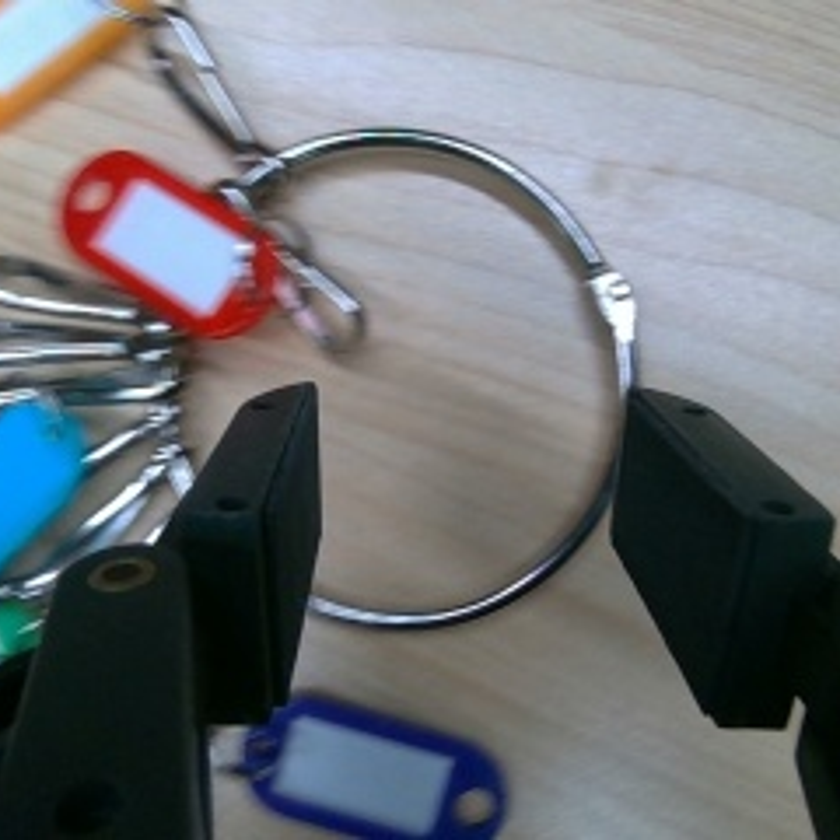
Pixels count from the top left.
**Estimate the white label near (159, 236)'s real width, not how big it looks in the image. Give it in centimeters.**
1.4 cm

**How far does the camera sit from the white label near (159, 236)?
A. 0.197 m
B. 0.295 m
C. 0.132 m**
C. 0.132 m

